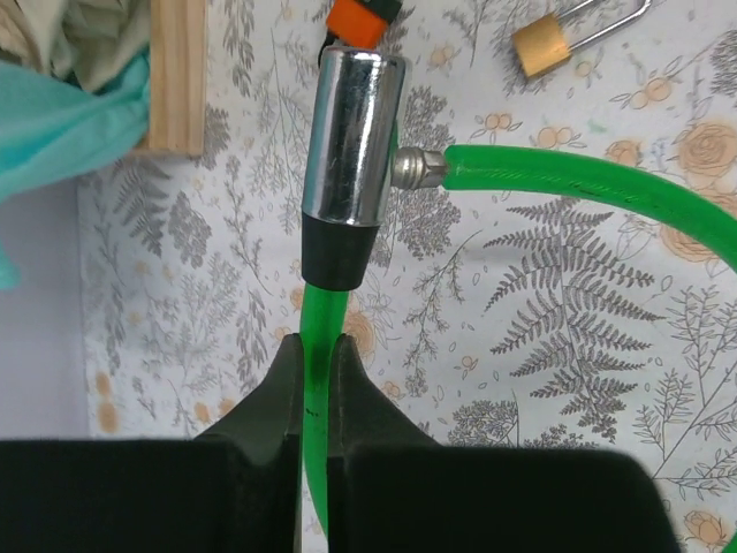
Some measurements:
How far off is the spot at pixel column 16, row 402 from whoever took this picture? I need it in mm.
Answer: About 518 mm.
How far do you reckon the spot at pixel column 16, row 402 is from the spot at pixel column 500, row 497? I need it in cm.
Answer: It's about 64.4 cm.
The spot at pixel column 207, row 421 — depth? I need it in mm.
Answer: Estimated at 478 mm.
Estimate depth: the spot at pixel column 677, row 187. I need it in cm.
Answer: 15.2 cm.
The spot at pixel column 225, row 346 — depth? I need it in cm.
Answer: Somewhere near 45.9 cm.
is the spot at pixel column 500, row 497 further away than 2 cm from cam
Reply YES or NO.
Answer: YES
